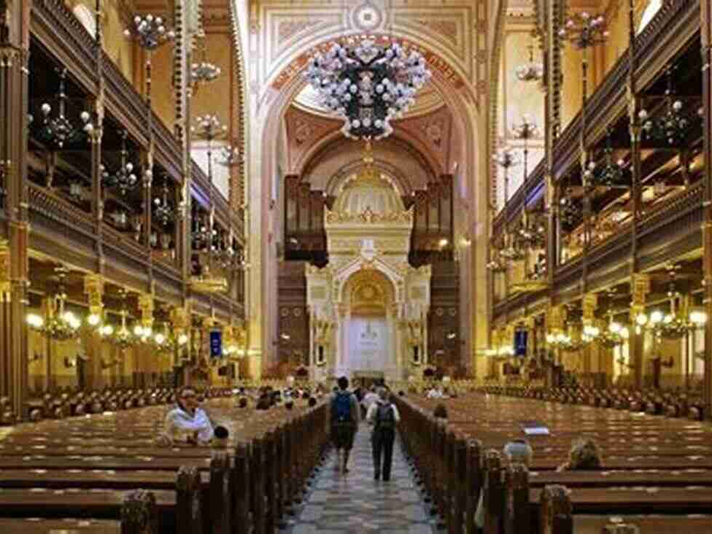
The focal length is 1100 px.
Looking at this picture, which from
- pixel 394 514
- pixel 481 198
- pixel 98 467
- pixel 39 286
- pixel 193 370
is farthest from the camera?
pixel 481 198

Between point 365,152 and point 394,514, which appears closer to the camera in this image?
point 394,514

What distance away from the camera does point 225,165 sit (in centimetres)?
4438

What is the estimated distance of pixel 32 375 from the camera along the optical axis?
29.5m

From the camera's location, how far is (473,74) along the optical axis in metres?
47.6

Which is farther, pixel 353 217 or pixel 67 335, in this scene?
pixel 353 217

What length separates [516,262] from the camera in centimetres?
4455

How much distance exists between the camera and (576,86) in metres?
43.2

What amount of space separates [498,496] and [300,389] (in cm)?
3268

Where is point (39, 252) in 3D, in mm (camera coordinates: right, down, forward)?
(-5363, -253, 18640)

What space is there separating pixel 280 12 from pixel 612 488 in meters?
43.6

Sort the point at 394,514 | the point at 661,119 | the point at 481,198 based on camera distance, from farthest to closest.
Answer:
the point at 481,198 > the point at 661,119 > the point at 394,514

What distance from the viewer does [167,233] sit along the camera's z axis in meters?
39.2

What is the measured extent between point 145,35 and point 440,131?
110 ft

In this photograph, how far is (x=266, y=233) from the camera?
5061 cm

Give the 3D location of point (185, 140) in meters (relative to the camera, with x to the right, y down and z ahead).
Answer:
(-5.24, -3.90, 33.87)

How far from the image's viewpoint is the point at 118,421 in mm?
15014

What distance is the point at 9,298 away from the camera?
54.8 ft

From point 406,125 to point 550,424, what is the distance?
48.4 metres

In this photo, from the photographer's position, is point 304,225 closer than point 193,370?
No

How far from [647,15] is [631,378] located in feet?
39.3

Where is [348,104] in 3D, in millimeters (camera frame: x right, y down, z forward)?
(-210, -4477, 30286)

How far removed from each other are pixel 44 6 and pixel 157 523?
49.8 ft
